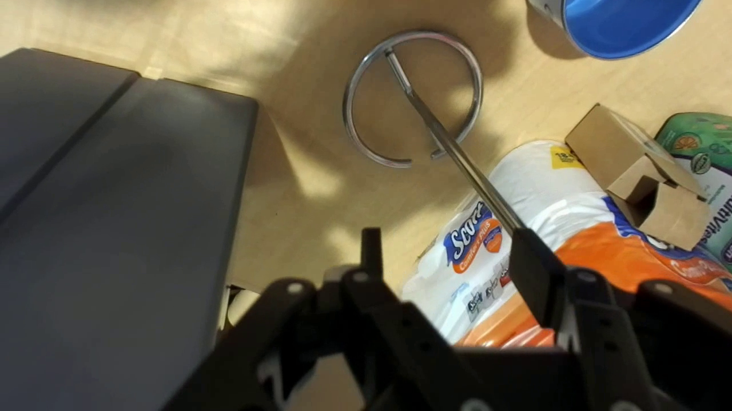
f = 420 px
- Say the depth of the small cardboard box near (623, 152).
- 14.7 inches
- Say the depth of the blue-lined mug near (629, 25).
- 12.4 inches
- Say the depth of the paper roll pack near (486, 268).
- 16.3 inches
- Say the depth of the spot at (579, 135).
- 16.8 inches
- Say the depth of the spot at (370, 76).
- 15.2 inches
- Say the depth of the spot at (337, 29).
- 14.1 inches
